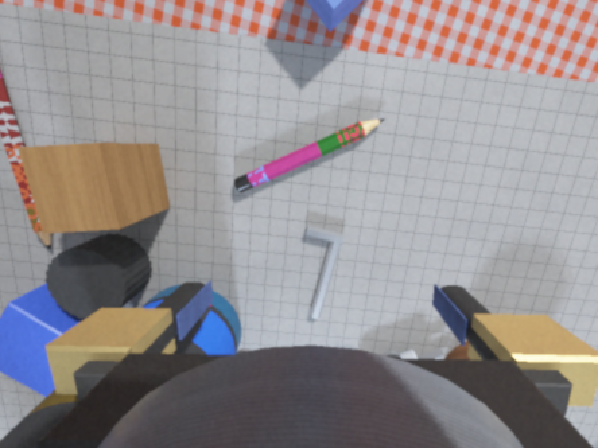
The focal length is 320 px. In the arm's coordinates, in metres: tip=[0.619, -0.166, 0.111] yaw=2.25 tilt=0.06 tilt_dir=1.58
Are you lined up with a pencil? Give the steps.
Pencil: at (305, 155)
Spot straight below the gripper: (318, 246)
Error right in the image ≈ -0.007 m
Error up in the image ≈ 0.055 m
Image right, in the arm's axes = (cos(yaw), sin(yaw)) = (cos(2.25), sin(2.25)) = (-0.628, 0.778)
Image up, in the arm's axes = (-sin(yaw), cos(yaw)) = (-0.778, -0.628)
Move = error right × image right + error up × image up = -0.007 × (-0.628, 0.778) + 0.055 × (-0.778, -0.628) = (-0.038, -0.040) m
Target = tip + move = (0.619, -0.166) + (-0.038, -0.040) = (0.581, -0.206) m
Distance to move = √((-0.038)² + (-0.040)²) = 0.055 m
Lined up (within 0.02 m)? 0.055 ≥ 0.02, so no
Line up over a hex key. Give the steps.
Hex key: at (327, 267)
Spot straight below the gripper: (318, 246)
Error right in the image ≈ 0.005 m
Error up in the image ≈ -0.011 m
Image right, in the arm's axes = (cos(yaw), sin(yaw)) = (cos(2.25), sin(2.25)) = (-0.628, 0.778)
Image up, in the arm's axes = (-sin(yaw), cos(yaw)) = (-0.778, -0.628)
Move = error right × image right + error up × image up = 0.005 × (-0.628, 0.778) + (-0.011) × (-0.778, -0.628) = (0.005, 0.011) m
Target = tip + move = (0.619, -0.166) + (0.005, 0.011) = (0.624, -0.155) m
Distance to move = √(0.005² + 0.011²) = 0.012 m
Lined up before the move (within 0.02 m)? 0.012 < 0.02, so yes
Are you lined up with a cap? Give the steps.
Cap: at (98, 275)
Spot straight below the gripper: (318, 246)
Error right in the image ≈ -0.115 m
Error up in the image ≈ -0.006 m
Image right, in the arm's axes = (cos(yaw), sin(yaw)) = (cos(2.25), sin(2.25)) = (-0.628, 0.778)
Image up, in the arm's axes = (-sin(yaw), cos(yaw)) = (-0.778, -0.628)
Move = error right × image right + error up × image up = -0.115 × (-0.628, 0.778) + (-0.006) × (-0.778, -0.628) = (0.077, -0.086) m
Target = tip + move = (0.619, -0.166) + (0.077, -0.086) = (0.696, -0.252) m
Distance to move = √(0.077² + (-0.086)²) = 0.115 m
Lined up (within 0.02 m)? 0.115 ≥ 0.02, so no
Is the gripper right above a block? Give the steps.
Block: at (94, 184)
Spot straight below the gripper: (318, 246)
Error right in the image ≈ -0.094 m
Error up in the image ≈ 0.043 m
Image right, in the arm's axes = (cos(yaw), sin(yaw)) = (cos(2.25), sin(2.25)) = (-0.628, 0.778)
Image up, in the arm's axes = (-sin(yaw), cos(yaw)) = (-0.778, -0.628)
Move = error right × image right + error up × image up = -0.094 × (-0.628, 0.778) + 0.043 × (-0.778, -0.628) = (0.026, -0.100) m
Target = tip + move = (0.619, -0.166) + (0.026, -0.100) = (0.645, -0.266) m
Distance to move = √(0.026² + (-0.100)²) = 0.103 m
Lined up (within 0.02 m)? 0.103 ≥ 0.02, so no
